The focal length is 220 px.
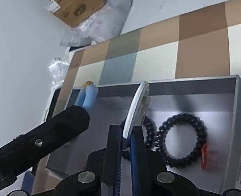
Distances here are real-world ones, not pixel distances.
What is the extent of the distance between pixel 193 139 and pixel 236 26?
12.5 centimetres

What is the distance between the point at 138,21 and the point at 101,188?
1.057 meters

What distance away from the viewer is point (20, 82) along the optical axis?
1.050 m

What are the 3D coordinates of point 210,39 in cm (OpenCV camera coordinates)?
(9.8, -6.2, 22.2)

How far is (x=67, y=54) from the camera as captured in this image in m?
1.153

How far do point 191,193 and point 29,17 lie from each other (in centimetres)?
122.8

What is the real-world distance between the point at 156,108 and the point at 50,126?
118 mm

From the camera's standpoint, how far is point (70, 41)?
118.6 cm

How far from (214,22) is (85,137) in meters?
0.199

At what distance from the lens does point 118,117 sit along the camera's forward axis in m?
0.262

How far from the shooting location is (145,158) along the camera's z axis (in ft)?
0.309

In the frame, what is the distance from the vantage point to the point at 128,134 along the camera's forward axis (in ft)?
0.380

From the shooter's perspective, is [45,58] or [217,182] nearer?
[217,182]

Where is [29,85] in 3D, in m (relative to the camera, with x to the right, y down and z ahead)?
(-0.470, -0.056, 1.086)

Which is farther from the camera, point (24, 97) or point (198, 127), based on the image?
point (24, 97)

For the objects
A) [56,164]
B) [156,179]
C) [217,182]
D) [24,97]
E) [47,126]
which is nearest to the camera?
[156,179]

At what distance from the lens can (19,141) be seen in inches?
4.59

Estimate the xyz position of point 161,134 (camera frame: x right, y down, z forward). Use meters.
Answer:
(0.040, 0.035, 0.212)

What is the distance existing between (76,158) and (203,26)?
0.690ft

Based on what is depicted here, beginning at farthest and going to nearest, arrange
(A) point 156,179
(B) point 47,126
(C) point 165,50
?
1. (C) point 165,50
2. (B) point 47,126
3. (A) point 156,179

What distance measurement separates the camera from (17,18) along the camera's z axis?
1.032 m

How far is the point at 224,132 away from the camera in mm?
173

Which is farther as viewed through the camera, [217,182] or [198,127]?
[198,127]
